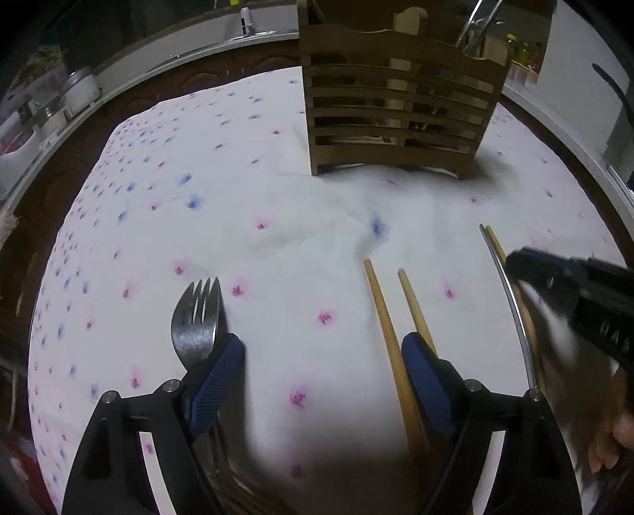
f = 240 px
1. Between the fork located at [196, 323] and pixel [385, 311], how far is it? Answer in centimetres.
9.8
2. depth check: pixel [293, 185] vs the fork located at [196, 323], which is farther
pixel [293, 185]
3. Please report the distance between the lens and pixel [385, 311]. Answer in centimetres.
11.9
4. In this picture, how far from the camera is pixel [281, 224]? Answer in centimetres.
14.8
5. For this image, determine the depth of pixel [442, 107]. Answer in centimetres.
12.5
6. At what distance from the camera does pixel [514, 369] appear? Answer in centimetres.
9.8
